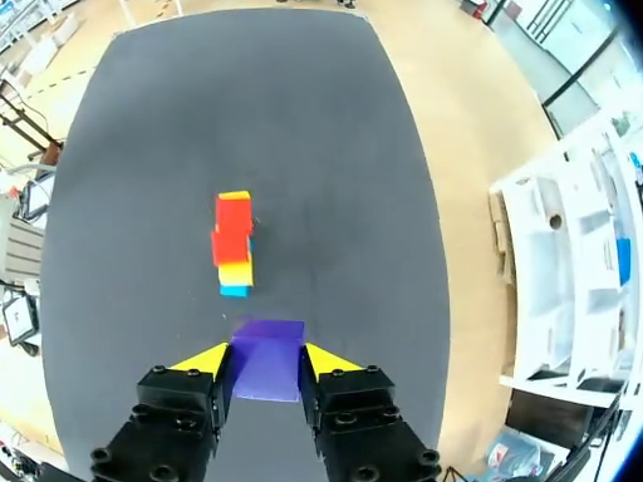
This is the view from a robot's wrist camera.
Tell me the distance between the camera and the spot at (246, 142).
370 mm
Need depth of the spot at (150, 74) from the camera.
370 mm
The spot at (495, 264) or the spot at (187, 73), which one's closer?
the spot at (187, 73)
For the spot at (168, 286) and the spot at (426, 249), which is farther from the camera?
the spot at (426, 249)
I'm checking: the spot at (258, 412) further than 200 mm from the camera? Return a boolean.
true
